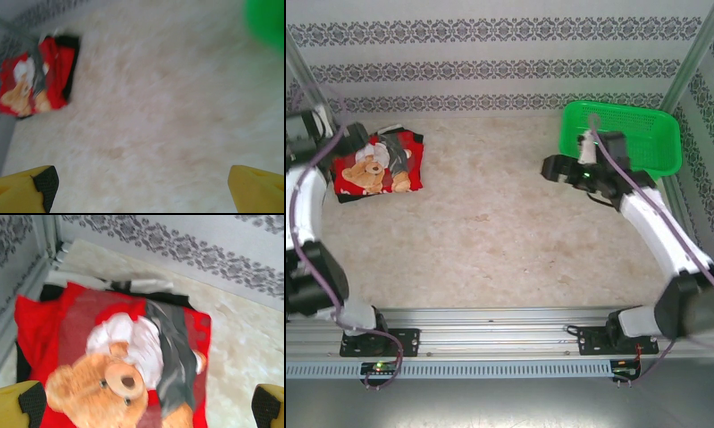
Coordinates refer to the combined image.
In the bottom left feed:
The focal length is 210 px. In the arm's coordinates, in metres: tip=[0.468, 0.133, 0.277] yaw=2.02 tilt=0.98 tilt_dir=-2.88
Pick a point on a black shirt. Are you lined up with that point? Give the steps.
Black shirt: at (176, 300)
Where the gripper would land if it went straight down: (106, 416)
Error right in the image: about 0.104 m
Error up in the image: about 0.186 m
Image right, in the arm's axes = (cos(yaw), sin(yaw)) = (cos(2.02), sin(2.02)) = (-0.434, 0.901)
Image up, in the arm's axes = (-sin(yaw), cos(yaw)) = (-0.901, -0.434)
Move = error right * image right + error up * image up = 0.104 * (-0.434, 0.901) + 0.186 * (-0.901, -0.434) = (-0.213, 0.013) m
Goal = tip + move = (0.468, 0.133) + (-0.213, 0.013) = (0.255, 0.146) m
Length of the move = sqrt((-0.213)^2 + 0.013^2) = 0.213 m
Lined up (within 0.02 m)? 0.213 >= 0.02, so no
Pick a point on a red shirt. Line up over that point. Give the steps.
Red shirt: at (113, 363)
Where the gripper would land if it went straight down: (106, 416)
Error right in the image: about 0.003 m
Error up in the image: about 0.065 m
Image right, in the arm's axes = (cos(yaw), sin(yaw)) = (cos(2.02), sin(2.02)) = (-0.434, 0.901)
Image up, in the arm's axes = (-sin(yaw), cos(yaw)) = (-0.901, -0.434)
Move = error right * image right + error up * image up = 0.003 * (-0.434, 0.901) + 0.065 * (-0.901, -0.434) = (-0.060, -0.026) m
Goal = tip + move = (0.468, 0.133) + (-0.060, -0.026) = (0.408, 0.107) m
Length of the move = sqrt((-0.060)^2 + (-0.026)^2) = 0.065 m
Lined up before moving (within 0.02 m)? 0.065 >= 0.02, so no
